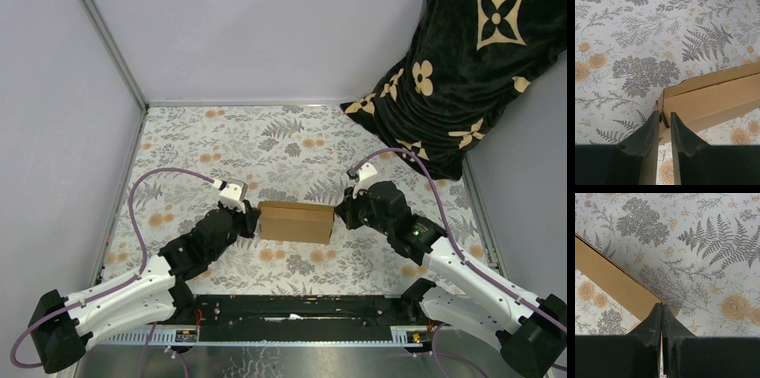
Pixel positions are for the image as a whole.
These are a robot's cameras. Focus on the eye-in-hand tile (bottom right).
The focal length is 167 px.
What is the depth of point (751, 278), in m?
0.280
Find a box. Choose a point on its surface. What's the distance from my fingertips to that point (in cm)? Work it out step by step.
Where the fingertips would meet: at (662, 308), depth ≈ 14.9 cm
Box: at (594, 266), depth ≈ 19.3 cm
Forward = object depth − fingertip depth = 19.3 − 14.9 = 4.4 cm
Right of the fingertips ≈ -7.9 cm
Down from the fingertips ≈ -4.2 cm
Distance = √(forward² + right² + down²) = √(4.4² + (-7.9)² + (-4.2)²) = 10.0 cm
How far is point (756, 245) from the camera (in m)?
0.286
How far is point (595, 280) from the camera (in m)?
0.191
